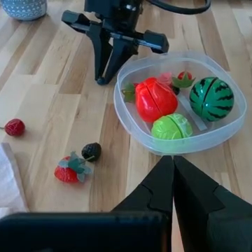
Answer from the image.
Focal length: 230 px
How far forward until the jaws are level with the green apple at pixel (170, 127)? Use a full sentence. The gripper's remaining advance to be level with the green apple at pixel (170, 127) is 16.9 cm.
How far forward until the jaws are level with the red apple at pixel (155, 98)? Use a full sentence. The gripper's remaining advance to be level with the red apple at pixel (155, 98) is 20.5 cm.
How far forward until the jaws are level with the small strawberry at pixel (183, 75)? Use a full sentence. The gripper's remaining advance to be level with the small strawberry at pixel (183, 75) is 26.3 cm.
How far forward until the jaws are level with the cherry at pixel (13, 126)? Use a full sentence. The gripper's remaining advance to be level with the cherry at pixel (13, 126) is 20.1 cm.
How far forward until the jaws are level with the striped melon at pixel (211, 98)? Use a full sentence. The gripper's remaining advance to be level with the striped melon at pixel (211, 98) is 19.7 cm.
